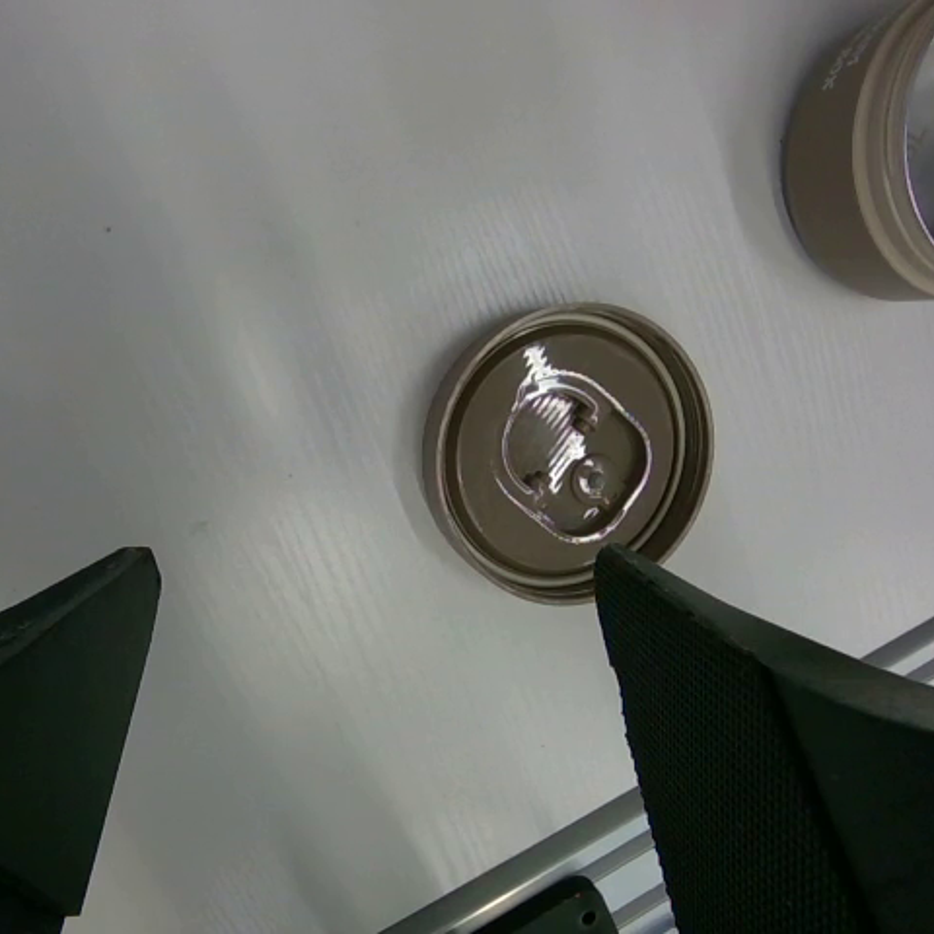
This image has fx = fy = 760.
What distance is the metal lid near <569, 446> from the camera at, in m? About 0.298m.
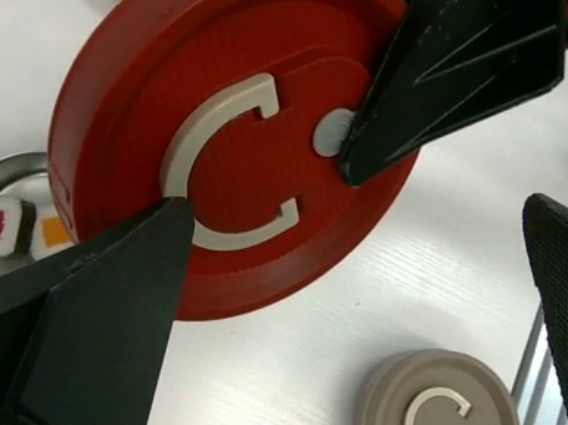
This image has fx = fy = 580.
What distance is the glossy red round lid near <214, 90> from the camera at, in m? About 0.141m.
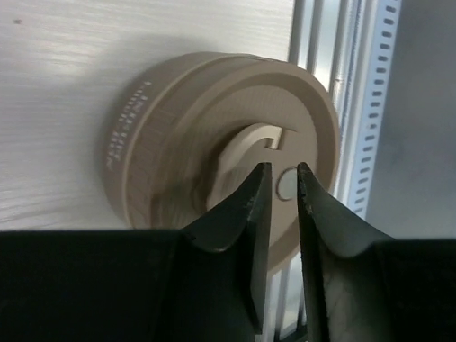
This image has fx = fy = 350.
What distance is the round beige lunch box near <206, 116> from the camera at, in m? About 0.142m.
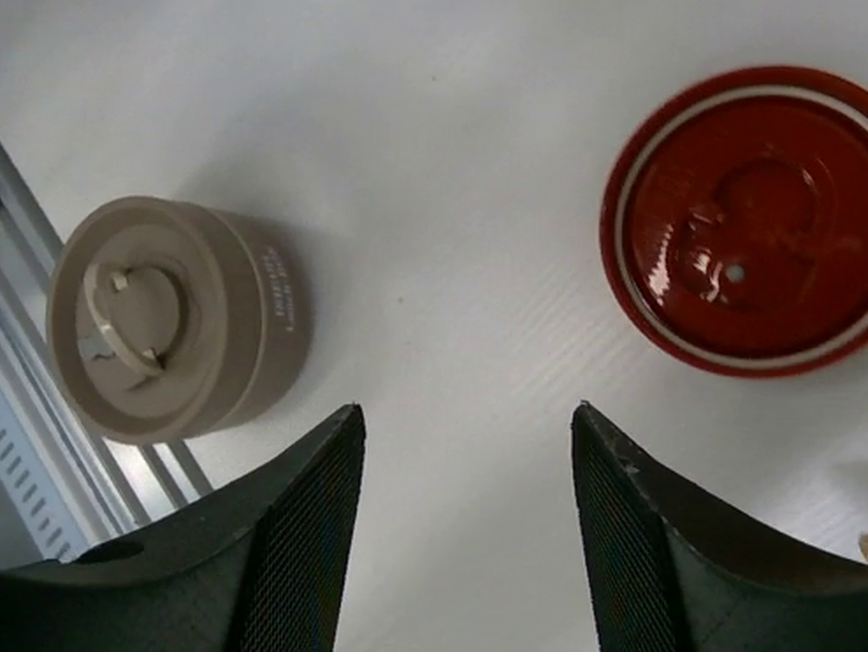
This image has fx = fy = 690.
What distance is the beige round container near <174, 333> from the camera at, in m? About 0.306m.
